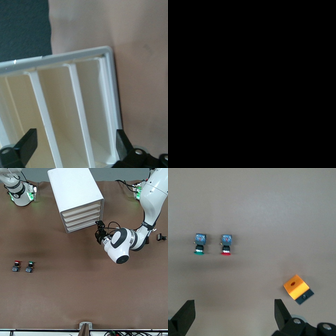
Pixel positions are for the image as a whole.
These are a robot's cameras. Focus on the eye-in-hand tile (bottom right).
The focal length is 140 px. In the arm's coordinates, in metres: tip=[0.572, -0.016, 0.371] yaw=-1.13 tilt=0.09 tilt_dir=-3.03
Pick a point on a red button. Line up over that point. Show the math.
Red button: pixel (225, 244)
Going straight down, the gripper lands at: (242, 249)
Error right in the picture ≈ -0.061 m
Error up in the picture ≈ 0.022 m
Picture right, in the arm's axes = (cos(yaw), sin(yaw)) = (cos(-1.13), sin(-1.13)) = (0.427, -0.904)
Picture up, in the arm's axes = (-sin(yaw), cos(yaw)) = (0.904, 0.427)
Move = error right * picture right + error up * picture up = -0.061 * (0.427, -0.904) + 0.022 * (0.904, 0.427) = (-0.006, 0.065) m
Goal = tip + move = (0.572, -0.016) + (-0.006, 0.065) = (0.566, 0.049) m
Length of the move = sqrt((-0.006)^2 + 0.065^2) = 0.065 m
Lined up before the move (within 0.02 m)? 0.065 >= 0.02, so no
